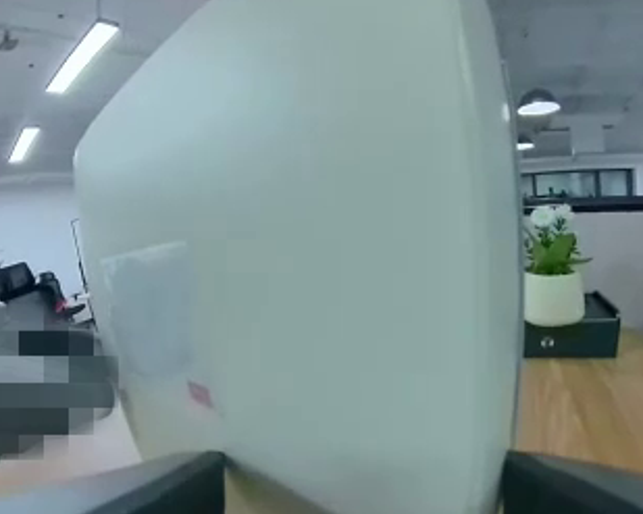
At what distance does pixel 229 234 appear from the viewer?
70 millimetres

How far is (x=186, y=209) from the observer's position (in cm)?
8.0

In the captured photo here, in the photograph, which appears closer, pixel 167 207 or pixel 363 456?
pixel 363 456

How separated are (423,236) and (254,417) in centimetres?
6.2

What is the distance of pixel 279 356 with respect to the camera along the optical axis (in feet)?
0.213

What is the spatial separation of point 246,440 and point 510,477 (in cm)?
7.1

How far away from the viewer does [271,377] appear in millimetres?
67

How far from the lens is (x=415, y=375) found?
46 mm

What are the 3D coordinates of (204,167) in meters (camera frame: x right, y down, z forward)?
(-0.028, -0.021, 0.073)

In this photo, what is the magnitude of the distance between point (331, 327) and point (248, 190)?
3.3cm

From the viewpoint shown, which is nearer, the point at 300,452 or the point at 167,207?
the point at 300,452

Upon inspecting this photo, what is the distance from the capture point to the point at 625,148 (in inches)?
156.25

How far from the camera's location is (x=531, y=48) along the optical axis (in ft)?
10.616

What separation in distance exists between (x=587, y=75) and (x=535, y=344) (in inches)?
216.90

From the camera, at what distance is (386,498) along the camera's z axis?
5.1 centimetres

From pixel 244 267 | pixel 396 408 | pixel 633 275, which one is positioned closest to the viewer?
pixel 396 408

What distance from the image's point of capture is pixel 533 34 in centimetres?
297.8

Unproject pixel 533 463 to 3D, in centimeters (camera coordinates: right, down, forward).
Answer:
(4.9, 4.7, 5.3)

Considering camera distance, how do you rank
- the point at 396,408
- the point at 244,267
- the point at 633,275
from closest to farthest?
1. the point at 396,408
2. the point at 244,267
3. the point at 633,275

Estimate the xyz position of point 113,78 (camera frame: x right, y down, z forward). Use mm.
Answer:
(-2515, -2187, 3293)

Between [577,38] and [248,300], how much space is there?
16.543ft

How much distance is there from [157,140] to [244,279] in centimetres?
5.3

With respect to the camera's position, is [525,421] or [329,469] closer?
[329,469]
